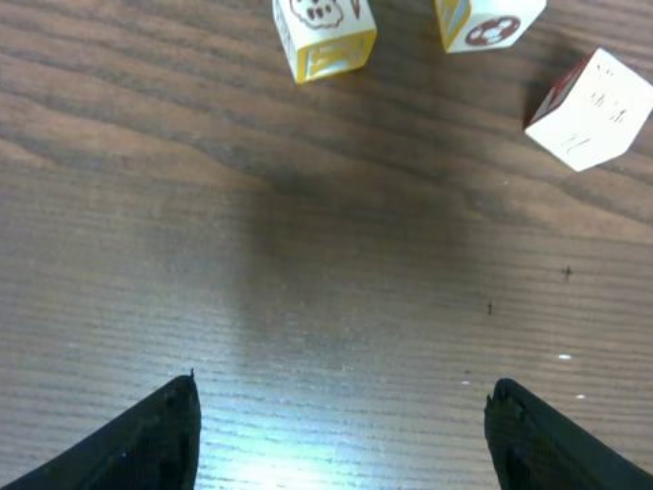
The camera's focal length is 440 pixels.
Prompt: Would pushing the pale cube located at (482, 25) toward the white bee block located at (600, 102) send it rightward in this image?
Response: yes

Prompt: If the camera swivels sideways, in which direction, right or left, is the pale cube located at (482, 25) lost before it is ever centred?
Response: left

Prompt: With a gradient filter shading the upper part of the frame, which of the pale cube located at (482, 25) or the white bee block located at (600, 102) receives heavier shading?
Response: the pale cube

